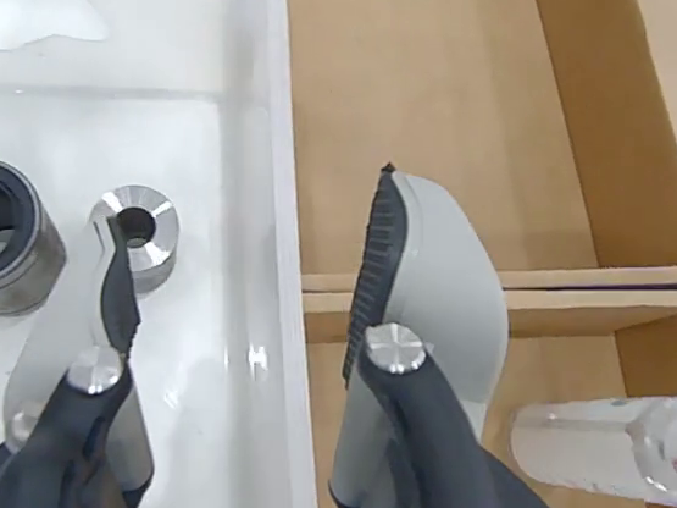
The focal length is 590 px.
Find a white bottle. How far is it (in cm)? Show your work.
Position in the image: (675, 452)
Endpoints: (660, 504), (676, 397)
Apparent size = √((676 - 660)² + (504 - 397)²) = 108 px
Physical size ≈ 4.0 cm
Distance = focal length · physical size / apparent size = 590 · 4.0 / 108 = 21.9 cm
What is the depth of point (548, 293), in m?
0.25
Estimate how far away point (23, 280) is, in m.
0.23
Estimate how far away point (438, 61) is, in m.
0.36
